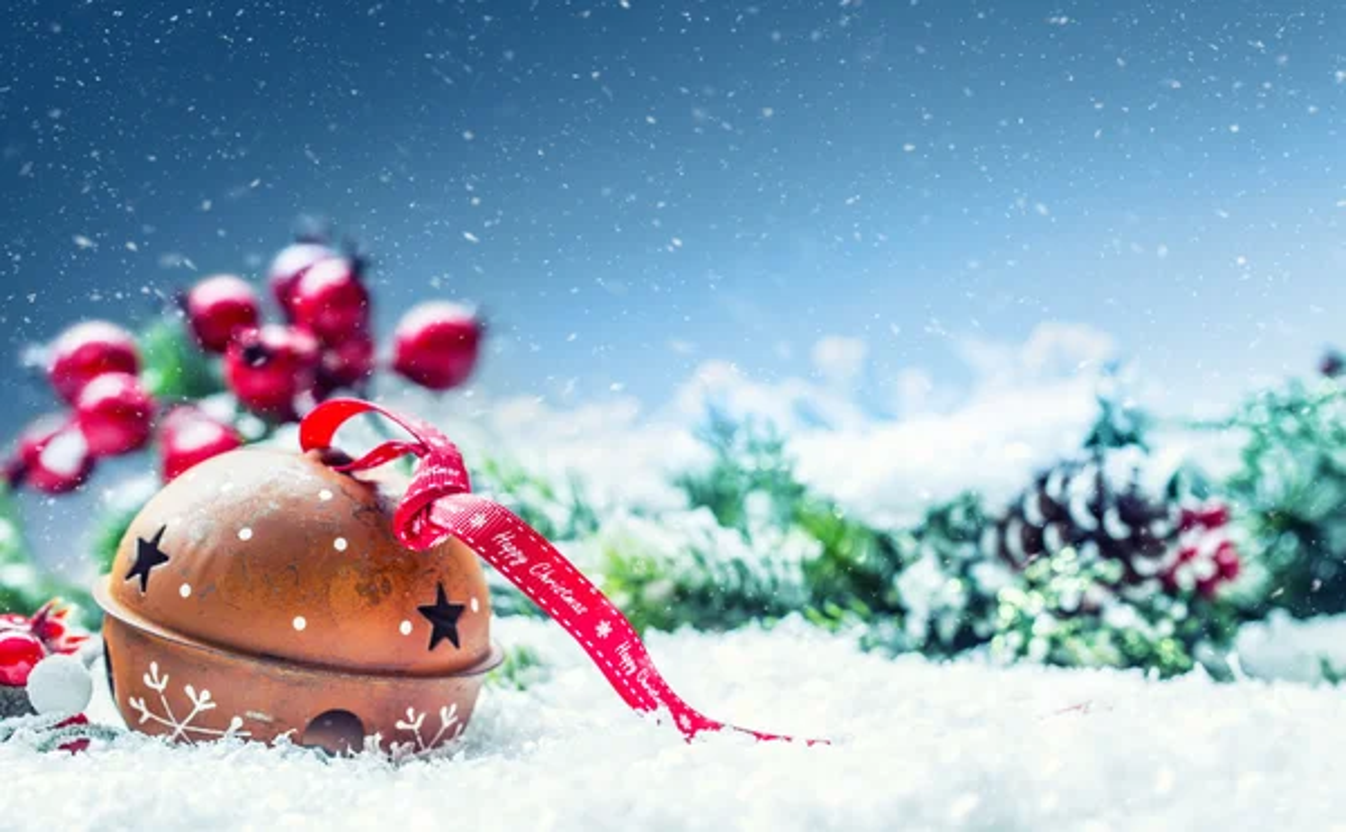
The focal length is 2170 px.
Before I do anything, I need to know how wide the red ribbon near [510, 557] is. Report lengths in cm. 1.0 centimeters
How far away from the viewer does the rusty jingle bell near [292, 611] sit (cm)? 40.1 centimeters
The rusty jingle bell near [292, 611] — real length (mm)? 76 millimeters
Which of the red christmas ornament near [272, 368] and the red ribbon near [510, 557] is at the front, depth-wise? the red ribbon
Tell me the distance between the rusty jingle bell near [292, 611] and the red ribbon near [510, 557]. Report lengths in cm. 4.2 centimeters
